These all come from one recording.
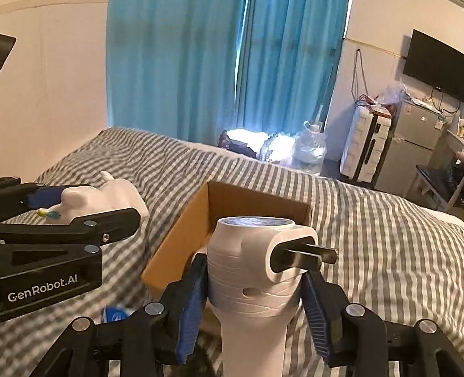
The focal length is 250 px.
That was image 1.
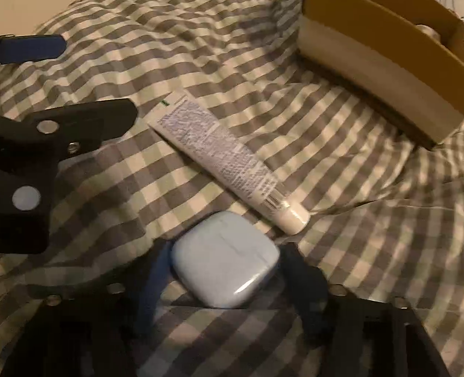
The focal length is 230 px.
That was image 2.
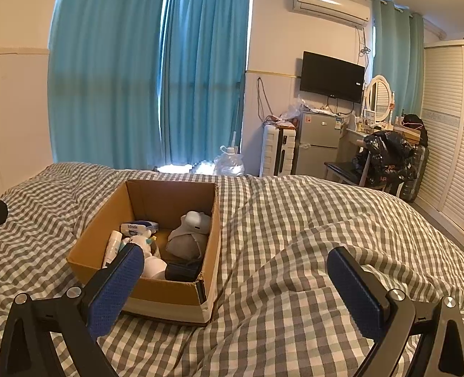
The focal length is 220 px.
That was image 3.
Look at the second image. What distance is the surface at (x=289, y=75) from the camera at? 0.202 m
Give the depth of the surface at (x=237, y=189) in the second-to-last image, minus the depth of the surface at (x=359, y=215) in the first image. -0.344 m
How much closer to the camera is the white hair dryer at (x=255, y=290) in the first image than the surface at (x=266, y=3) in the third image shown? 1.655 m
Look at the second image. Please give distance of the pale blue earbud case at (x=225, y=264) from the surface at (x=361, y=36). 0.198 m
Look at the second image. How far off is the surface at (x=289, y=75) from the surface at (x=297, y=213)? 0.148 m
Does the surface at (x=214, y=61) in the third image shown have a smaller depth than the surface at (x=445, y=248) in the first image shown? No
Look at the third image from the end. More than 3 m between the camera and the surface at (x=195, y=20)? No
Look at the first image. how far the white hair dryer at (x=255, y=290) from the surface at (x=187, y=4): 1.660 m
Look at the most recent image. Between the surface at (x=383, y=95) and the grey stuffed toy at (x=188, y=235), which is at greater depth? The surface at (x=383, y=95)
